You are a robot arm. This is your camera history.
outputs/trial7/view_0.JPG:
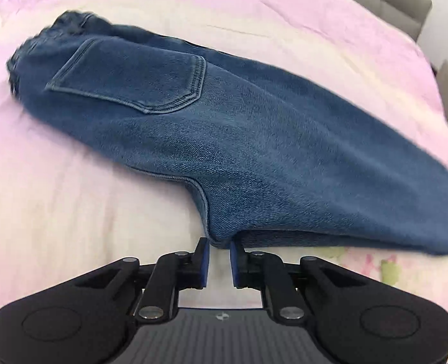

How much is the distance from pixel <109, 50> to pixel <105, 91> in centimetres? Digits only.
5.3
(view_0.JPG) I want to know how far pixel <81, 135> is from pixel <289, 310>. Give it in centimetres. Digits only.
20.5
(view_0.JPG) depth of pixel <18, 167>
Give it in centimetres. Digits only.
15.7
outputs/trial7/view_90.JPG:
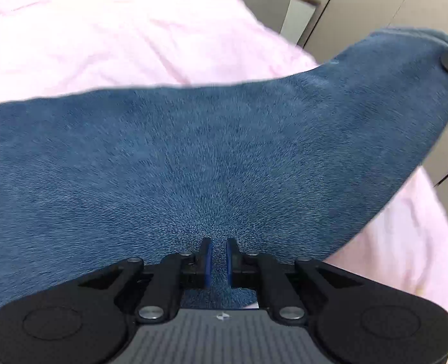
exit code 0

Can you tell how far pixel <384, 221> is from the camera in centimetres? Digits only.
20.8
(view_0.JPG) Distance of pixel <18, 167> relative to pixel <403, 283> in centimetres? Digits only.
38.0
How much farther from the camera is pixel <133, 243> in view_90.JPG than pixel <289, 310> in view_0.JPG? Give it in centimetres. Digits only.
7.5
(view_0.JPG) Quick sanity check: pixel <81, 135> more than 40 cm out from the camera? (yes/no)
No
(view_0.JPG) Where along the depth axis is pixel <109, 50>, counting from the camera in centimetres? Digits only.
20.3
